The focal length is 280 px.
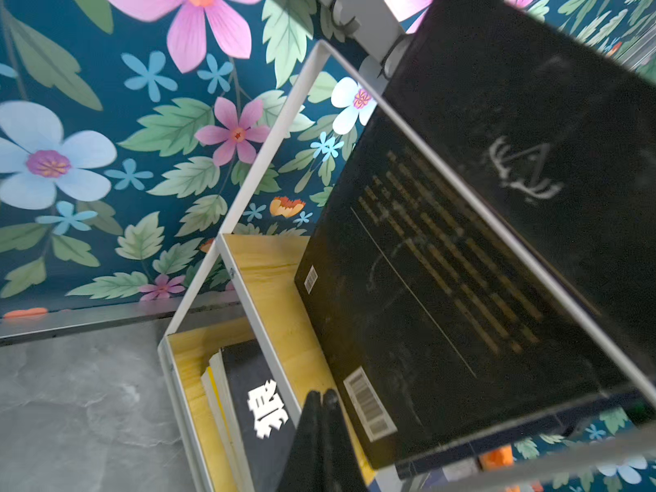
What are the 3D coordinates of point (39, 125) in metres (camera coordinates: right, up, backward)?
(-0.203, 0.080, -0.190)

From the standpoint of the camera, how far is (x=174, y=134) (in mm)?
245

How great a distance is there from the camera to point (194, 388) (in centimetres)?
30.3

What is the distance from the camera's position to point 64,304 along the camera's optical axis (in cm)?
31.1

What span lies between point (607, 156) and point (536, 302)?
5.0 cm

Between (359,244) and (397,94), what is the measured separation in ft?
0.258

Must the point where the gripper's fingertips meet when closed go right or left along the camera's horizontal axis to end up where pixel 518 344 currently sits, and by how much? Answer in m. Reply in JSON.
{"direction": "right", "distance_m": 0.078}

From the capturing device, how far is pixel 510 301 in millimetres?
110

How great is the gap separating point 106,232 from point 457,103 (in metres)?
0.326

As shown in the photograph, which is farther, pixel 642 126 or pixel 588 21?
pixel 588 21

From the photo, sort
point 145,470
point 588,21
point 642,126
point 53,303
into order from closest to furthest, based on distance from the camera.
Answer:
point 642,126 → point 145,470 → point 53,303 → point 588,21

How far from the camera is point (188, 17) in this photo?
0.192 m

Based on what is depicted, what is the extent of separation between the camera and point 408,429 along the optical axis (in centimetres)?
16.0

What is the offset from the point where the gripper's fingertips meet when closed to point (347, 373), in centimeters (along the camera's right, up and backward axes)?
(1.6, -3.5, -10.5)

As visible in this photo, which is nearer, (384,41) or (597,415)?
(597,415)

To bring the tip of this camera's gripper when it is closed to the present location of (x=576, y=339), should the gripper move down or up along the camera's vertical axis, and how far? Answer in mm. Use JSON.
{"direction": "up", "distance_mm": 21}

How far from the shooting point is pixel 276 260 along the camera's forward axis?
254mm

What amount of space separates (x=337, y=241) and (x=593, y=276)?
127 mm

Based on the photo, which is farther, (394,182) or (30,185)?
(30,185)

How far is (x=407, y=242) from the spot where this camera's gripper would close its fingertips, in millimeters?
85

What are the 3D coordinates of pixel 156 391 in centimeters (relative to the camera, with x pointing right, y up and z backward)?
(-19.7, -15.7, -31.1)

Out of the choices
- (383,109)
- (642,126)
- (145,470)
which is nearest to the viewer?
(642,126)

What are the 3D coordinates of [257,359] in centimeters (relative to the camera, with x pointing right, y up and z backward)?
(-8.6, -12.8, -32.9)

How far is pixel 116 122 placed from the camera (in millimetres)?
214

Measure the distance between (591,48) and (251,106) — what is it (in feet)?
0.808

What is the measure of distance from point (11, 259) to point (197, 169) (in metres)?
0.179

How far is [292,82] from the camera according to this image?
267 millimetres
